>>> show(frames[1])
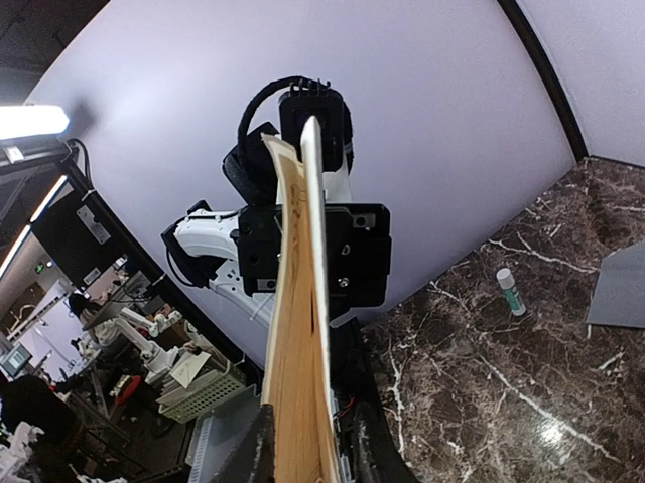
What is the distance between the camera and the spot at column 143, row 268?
roughly 28.0 inches

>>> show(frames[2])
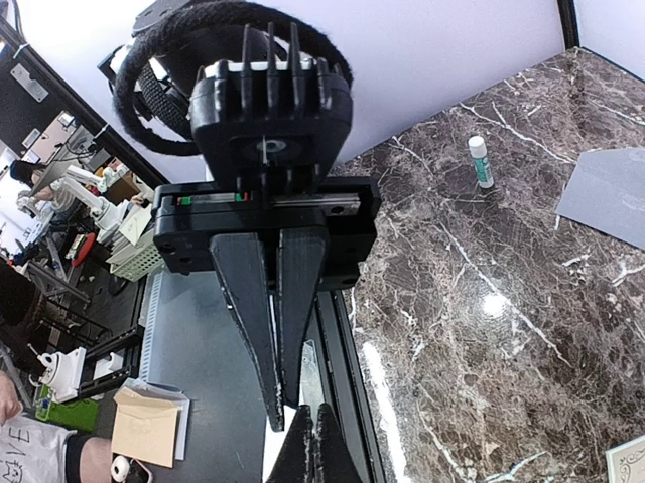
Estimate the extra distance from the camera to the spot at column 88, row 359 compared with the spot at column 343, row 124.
roughly 28.0 inches

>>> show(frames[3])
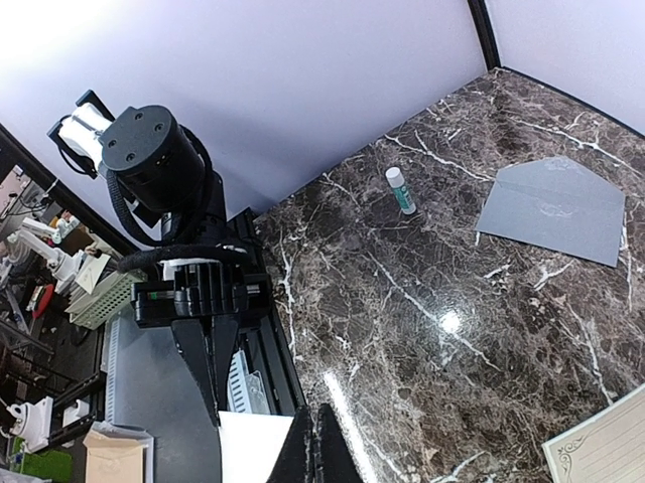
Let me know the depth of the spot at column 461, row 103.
roughly 26.3 inches

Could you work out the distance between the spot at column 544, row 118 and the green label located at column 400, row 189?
roughly 13.4 inches

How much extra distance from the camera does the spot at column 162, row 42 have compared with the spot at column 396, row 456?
roughly 6.7 inches

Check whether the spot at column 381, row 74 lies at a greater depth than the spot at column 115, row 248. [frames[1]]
no

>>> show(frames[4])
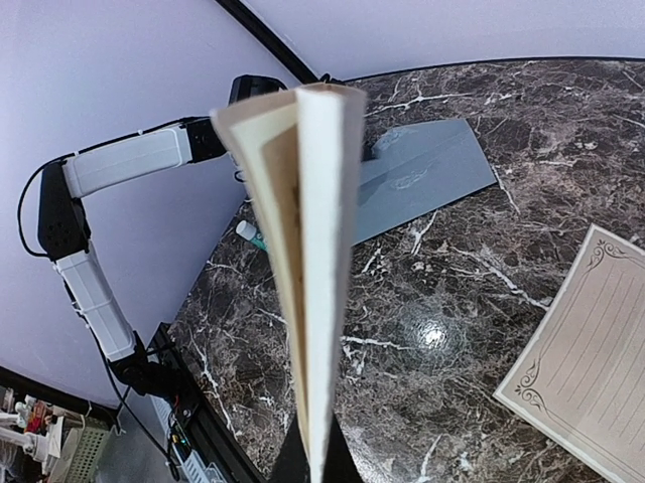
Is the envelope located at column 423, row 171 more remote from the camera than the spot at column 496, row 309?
yes

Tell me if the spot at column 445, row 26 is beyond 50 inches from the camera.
no

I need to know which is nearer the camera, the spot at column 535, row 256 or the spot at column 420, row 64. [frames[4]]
the spot at column 535, row 256

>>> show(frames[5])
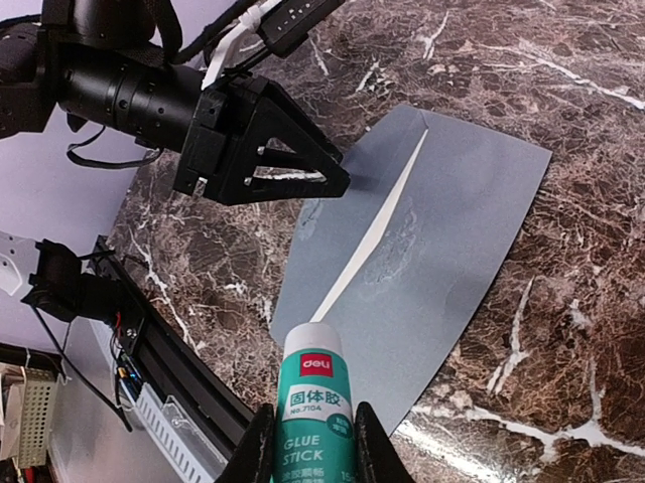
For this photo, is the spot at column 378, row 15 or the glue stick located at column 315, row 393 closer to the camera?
the glue stick located at column 315, row 393

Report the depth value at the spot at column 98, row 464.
roughly 15.1 inches

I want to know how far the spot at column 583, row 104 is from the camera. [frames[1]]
roughly 23.0 inches

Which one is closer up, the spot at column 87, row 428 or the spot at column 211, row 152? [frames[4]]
the spot at column 211, row 152

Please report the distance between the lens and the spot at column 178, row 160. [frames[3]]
roughly 8.4 inches

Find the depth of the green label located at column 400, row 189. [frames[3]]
roughly 20.5 inches

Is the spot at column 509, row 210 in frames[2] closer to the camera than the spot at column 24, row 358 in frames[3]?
yes

